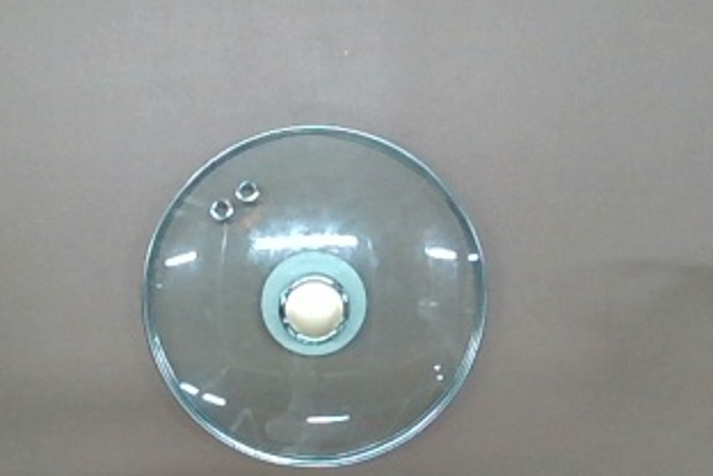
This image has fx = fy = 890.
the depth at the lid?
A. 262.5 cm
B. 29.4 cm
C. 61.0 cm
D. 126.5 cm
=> C
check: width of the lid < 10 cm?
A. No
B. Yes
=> A
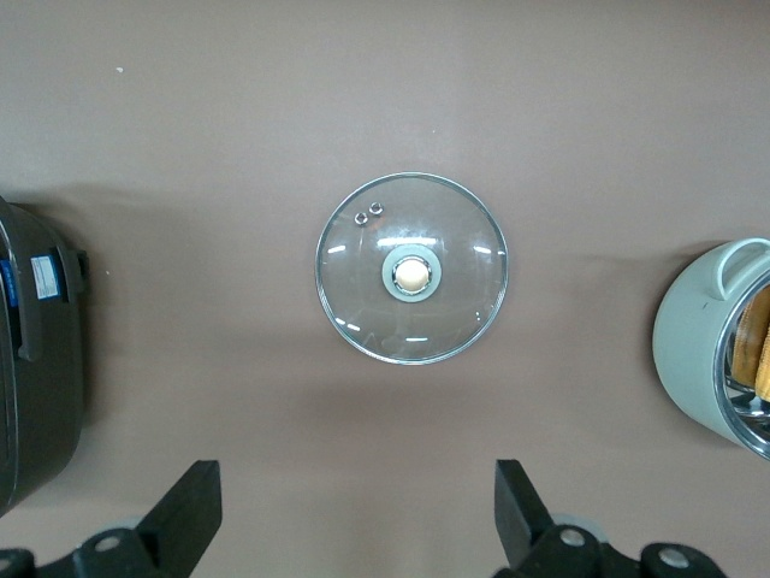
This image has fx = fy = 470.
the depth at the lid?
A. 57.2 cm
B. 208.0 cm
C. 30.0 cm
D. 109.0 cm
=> A
